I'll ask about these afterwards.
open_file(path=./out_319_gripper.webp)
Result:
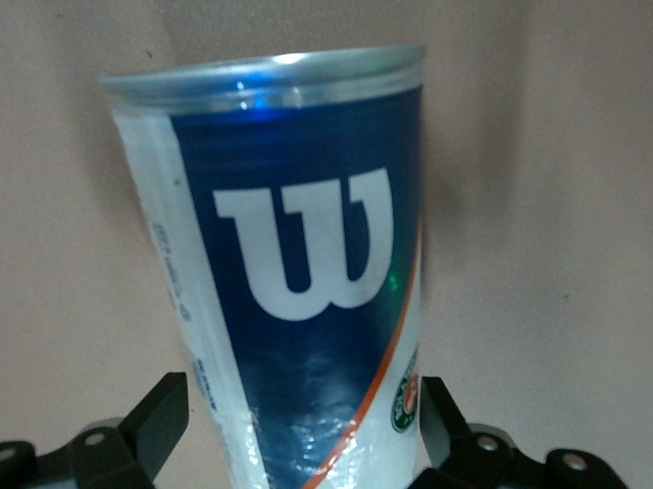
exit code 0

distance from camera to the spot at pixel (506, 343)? Around 18.8 cm
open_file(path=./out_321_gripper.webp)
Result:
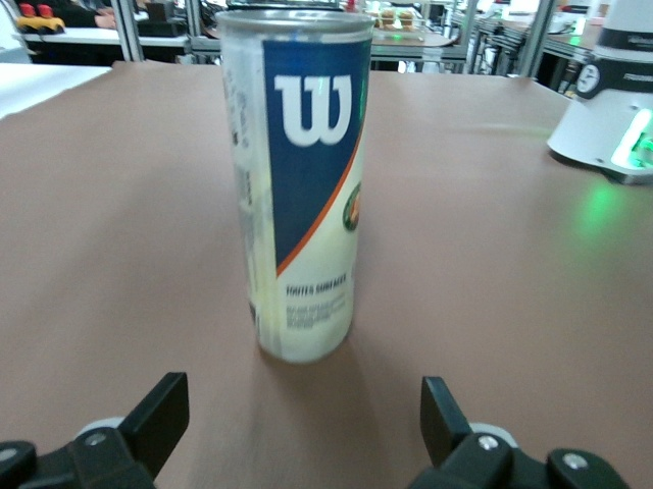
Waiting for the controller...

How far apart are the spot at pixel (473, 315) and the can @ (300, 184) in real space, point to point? Around 20.4 cm
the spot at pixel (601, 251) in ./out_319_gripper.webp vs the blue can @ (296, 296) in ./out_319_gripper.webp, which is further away The spot at pixel (601, 251) in ./out_319_gripper.webp
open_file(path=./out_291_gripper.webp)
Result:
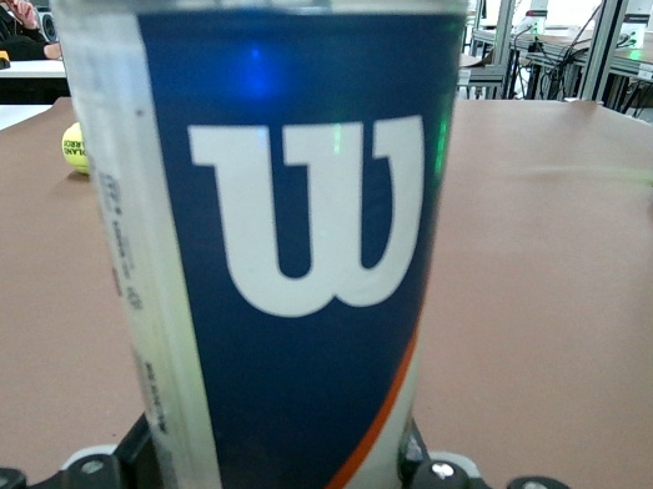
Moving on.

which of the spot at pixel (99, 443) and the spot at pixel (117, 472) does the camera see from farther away The spot at pixel (99, 443)
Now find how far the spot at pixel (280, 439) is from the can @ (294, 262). Around 3.8 cm
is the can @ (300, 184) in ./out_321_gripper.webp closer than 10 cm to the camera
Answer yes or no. No
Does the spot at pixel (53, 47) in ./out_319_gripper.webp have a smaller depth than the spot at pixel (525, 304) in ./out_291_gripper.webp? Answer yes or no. Yes
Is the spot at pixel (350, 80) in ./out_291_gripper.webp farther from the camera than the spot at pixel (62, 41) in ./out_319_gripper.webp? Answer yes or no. No
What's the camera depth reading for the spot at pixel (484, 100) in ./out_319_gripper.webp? Around 13.6 cm
